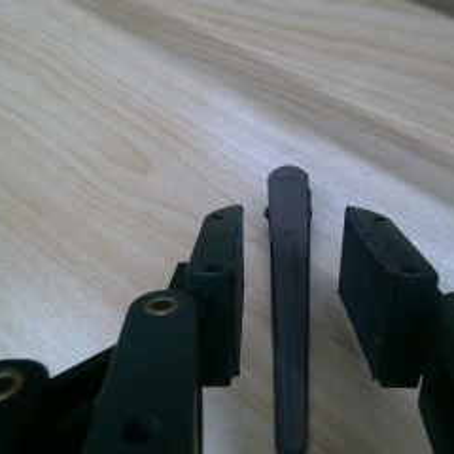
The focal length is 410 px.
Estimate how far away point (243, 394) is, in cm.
11.1
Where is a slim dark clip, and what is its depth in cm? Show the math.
Position in the image: (288, 284)
Edge pixels: (273, 309), (309, 309)
Size in the image = 309 − 273 = 36 px
Real size ≈ 1.0 cm
Depth = focal length × real size ÷ size in the image = 410 × 1.0 ÷ 36 = 11.4 cm
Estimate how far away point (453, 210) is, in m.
0.12
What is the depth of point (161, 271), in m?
0.13
